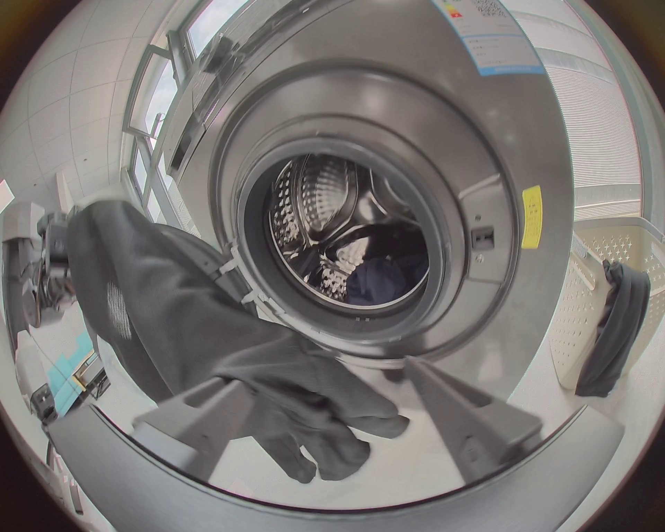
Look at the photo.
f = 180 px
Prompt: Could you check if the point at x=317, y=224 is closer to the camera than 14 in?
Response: No

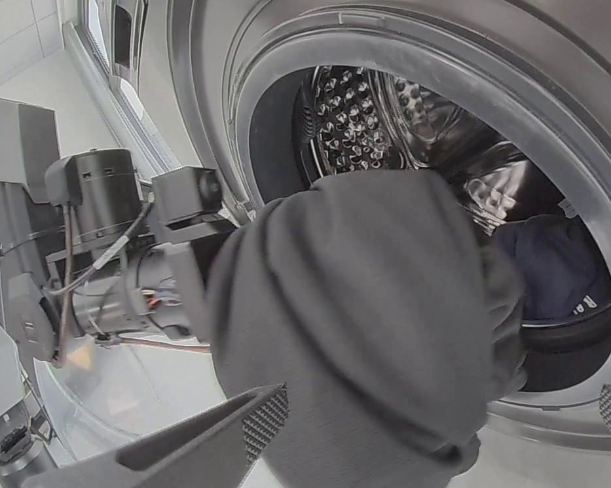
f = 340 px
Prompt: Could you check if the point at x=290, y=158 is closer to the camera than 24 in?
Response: Yes

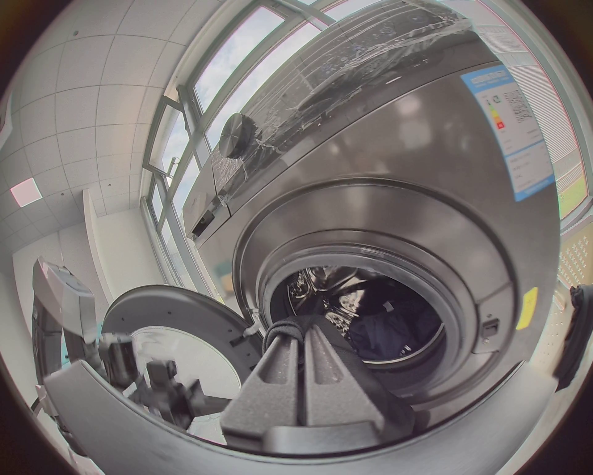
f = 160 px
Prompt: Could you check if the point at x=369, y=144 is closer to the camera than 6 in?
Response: Yes

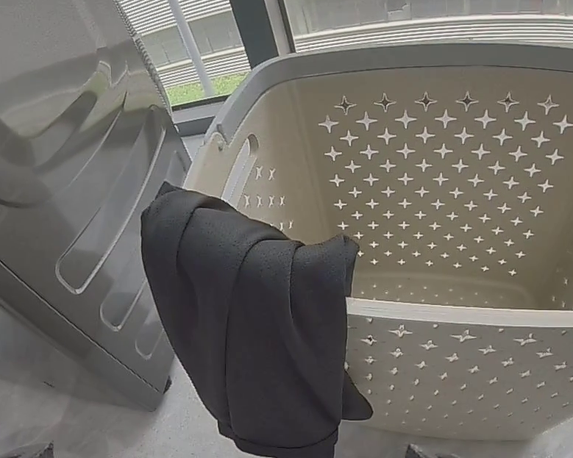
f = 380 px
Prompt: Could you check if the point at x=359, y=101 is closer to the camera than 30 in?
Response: Yes

